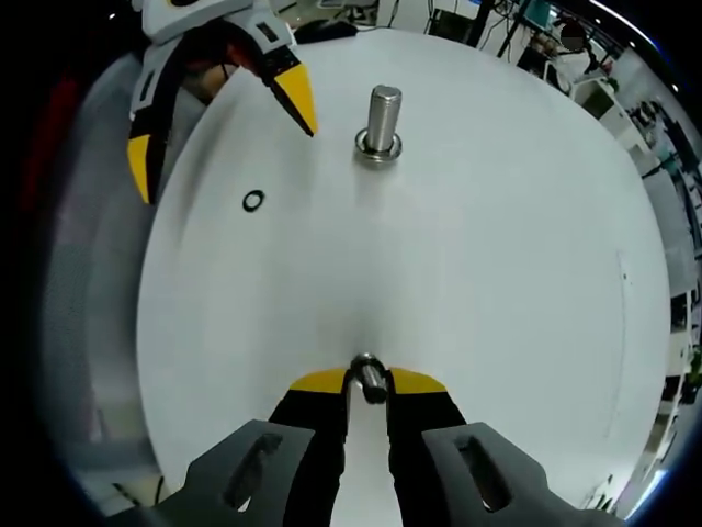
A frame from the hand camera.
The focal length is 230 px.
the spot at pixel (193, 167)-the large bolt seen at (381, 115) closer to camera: The large bolt seen at (381, 115)
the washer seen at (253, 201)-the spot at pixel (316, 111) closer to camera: The washer seen at (253, 201)
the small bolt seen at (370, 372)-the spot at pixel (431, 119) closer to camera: The small bolt seen at (370, 372)
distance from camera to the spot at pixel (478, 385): 13.6 cm
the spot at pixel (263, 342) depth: 13.8 cm
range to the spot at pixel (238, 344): 13.7 cm
